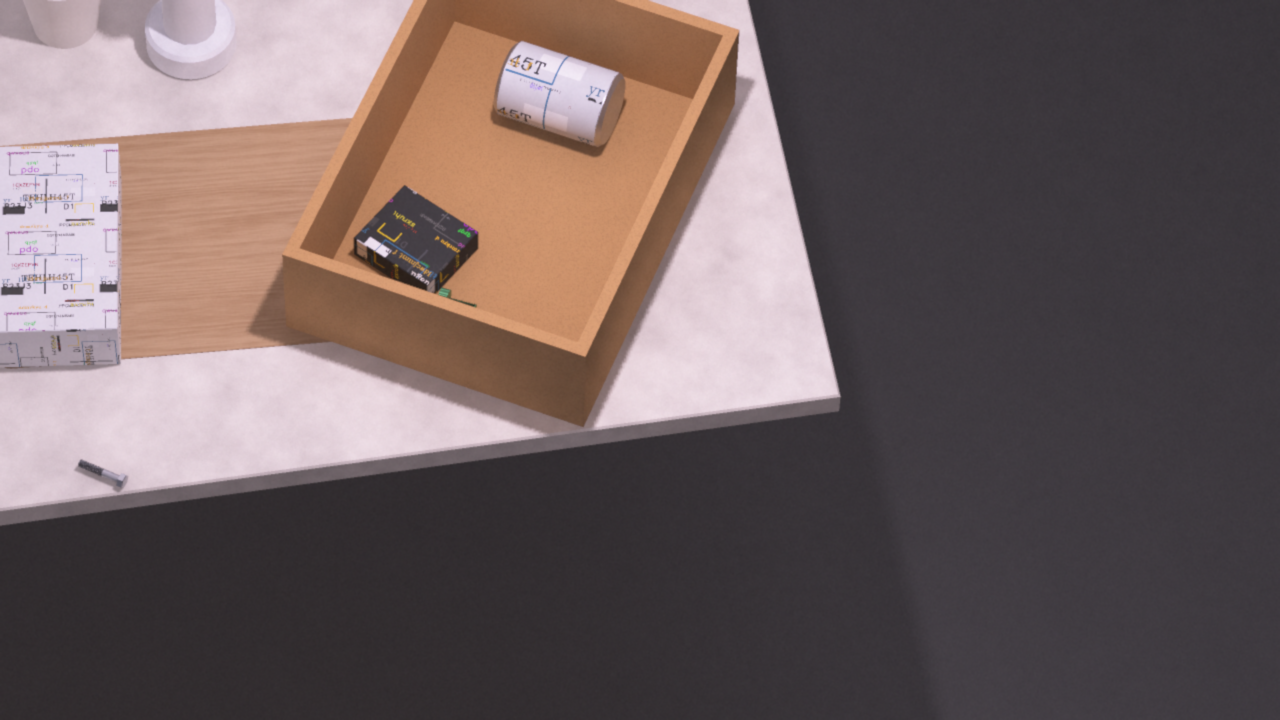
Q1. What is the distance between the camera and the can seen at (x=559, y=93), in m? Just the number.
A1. 5.07

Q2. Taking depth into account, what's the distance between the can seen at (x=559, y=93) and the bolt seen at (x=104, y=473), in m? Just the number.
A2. 0.57

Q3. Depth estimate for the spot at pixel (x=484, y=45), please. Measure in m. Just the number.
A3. 5.18

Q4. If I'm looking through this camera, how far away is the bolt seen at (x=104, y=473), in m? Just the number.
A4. 4.90

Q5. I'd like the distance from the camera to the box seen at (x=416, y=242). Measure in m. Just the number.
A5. 5.02

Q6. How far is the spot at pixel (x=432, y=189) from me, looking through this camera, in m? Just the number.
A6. 5.09

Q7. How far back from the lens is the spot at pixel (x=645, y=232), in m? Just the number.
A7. 4.93

